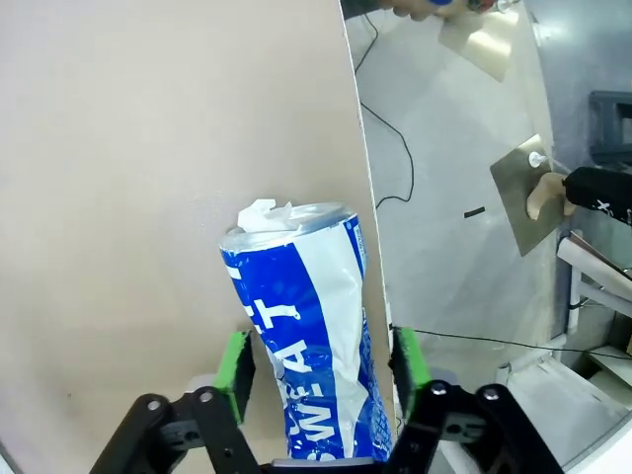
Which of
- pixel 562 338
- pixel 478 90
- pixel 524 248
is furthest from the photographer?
pixel 562 338

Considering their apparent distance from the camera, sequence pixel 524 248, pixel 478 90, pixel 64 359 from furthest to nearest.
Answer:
1. pixel 524 248
2. pixel 478 90
3. pixel 64 359

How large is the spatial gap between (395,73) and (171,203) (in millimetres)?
1016

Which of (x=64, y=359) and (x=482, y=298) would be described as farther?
(x=482, y=298)

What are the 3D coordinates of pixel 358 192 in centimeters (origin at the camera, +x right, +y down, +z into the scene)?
(1.9, -2.3, 15.7)

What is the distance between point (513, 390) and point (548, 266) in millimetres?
533

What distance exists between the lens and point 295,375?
0.124 m

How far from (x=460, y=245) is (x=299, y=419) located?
1.109m

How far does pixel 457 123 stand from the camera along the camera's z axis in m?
1.042

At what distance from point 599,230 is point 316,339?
172.0 cm

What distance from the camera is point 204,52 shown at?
133mm

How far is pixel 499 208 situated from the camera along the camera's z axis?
112.8 centimetres

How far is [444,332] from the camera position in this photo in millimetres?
1186

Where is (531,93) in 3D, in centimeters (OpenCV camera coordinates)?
(79.8, -55.7, 106.7)

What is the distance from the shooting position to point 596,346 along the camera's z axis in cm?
141.3

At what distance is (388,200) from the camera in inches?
41.48

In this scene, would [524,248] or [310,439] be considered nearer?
[310,439]

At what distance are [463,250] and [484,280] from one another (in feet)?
0.515

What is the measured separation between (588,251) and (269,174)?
144.9 centimetres

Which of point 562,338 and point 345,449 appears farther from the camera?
point 562,338

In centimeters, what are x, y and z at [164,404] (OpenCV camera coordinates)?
(-4.6, 4.9, 9.4)

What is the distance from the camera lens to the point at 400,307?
44.67 inches

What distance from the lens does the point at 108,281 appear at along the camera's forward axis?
0.146 m
